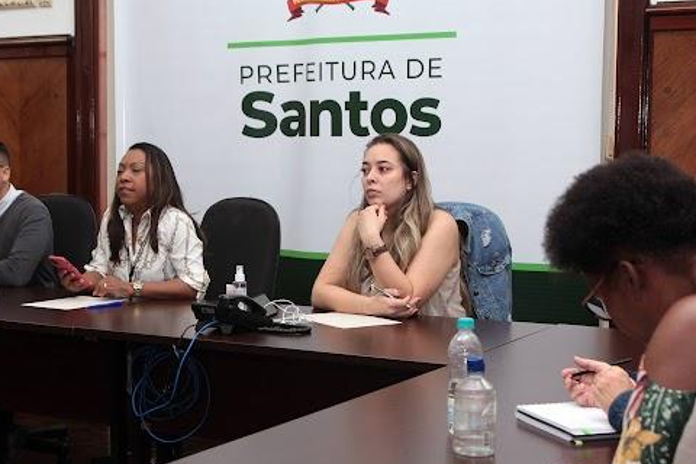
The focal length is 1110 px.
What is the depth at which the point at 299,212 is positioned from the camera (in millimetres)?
5236

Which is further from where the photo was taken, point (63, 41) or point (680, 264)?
point (63, 41)

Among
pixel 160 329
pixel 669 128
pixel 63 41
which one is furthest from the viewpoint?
pixel 63 41

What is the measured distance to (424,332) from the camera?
319 cm

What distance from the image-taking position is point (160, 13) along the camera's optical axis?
551cm

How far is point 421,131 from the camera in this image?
4982 mm

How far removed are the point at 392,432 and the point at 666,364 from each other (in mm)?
805

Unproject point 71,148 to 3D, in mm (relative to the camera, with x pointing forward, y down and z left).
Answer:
(5781, -441, 1458)

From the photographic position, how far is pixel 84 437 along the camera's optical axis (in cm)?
499

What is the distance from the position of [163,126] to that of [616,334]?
2940 millimetres

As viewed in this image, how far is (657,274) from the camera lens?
1403 mm

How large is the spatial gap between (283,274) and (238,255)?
1032mm

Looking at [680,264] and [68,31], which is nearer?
[680,264]

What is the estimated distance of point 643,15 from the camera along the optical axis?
14.9 ft

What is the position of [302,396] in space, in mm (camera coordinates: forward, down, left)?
(2996, 446, 124)

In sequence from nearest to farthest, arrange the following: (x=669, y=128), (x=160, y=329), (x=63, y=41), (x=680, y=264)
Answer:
(x=680, y=264), (x=160, y=329), (x=669, y=128), (x=63, y=41)

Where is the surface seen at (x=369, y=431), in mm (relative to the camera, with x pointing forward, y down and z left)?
(2032, 365, -38)

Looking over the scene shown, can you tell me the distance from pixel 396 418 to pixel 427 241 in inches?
57.8

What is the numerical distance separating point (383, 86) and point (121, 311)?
1.94 m

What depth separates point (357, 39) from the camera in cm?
509

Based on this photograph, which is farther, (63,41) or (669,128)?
(63,41)

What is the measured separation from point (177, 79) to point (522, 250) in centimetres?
192

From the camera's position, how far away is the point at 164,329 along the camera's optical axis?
322cm
